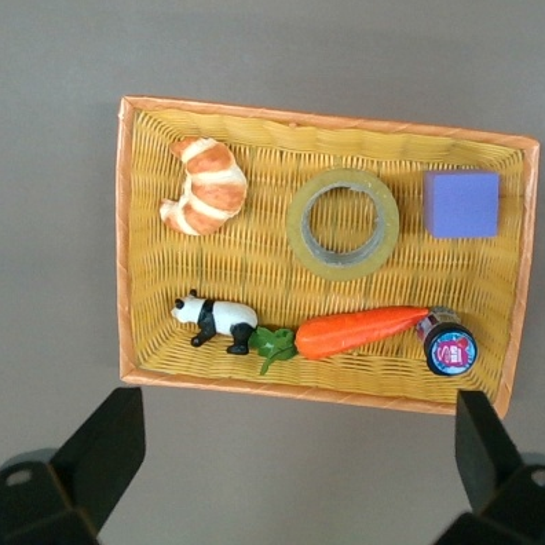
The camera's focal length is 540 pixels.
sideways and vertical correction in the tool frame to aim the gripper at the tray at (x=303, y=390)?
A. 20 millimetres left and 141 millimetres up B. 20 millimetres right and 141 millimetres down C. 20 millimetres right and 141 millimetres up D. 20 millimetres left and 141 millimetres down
D
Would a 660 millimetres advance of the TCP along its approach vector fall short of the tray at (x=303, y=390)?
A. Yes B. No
B
